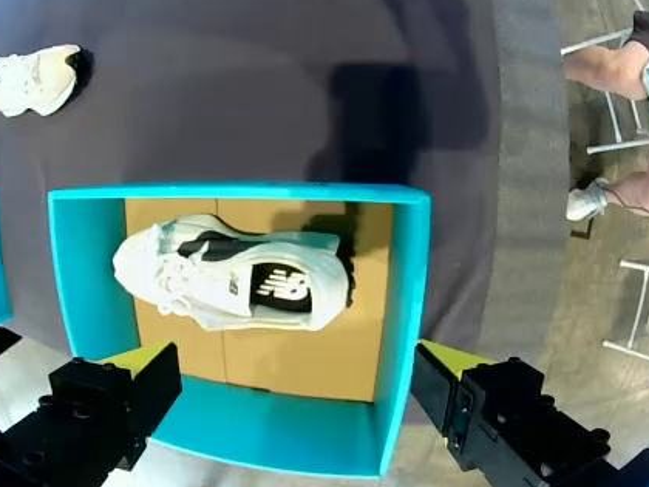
What's the distance to pixel [516, 170] from the camera position?
about 34.5 centimetres
quick q: pixel [277, 190] farther from cam than pixel [193, 435]?
no
Which is farther from the spot the photo was taken from, pixel [135, 478] or pixel [490, 221]?
pixel [135, 478]
dist pixel [490, 221] to pixel [180, 348]?
about 45.1 centimetres
I need to know: is pixel [502, 138] over 10 centimetres from the camera?
yes
I'm wondering how far pixel [193, 435] is from pixel [135, 478].
about 231.7 centimetres
What's the distance from my viewpoint to pixel [180, 348]?
about 42.7 centimetres
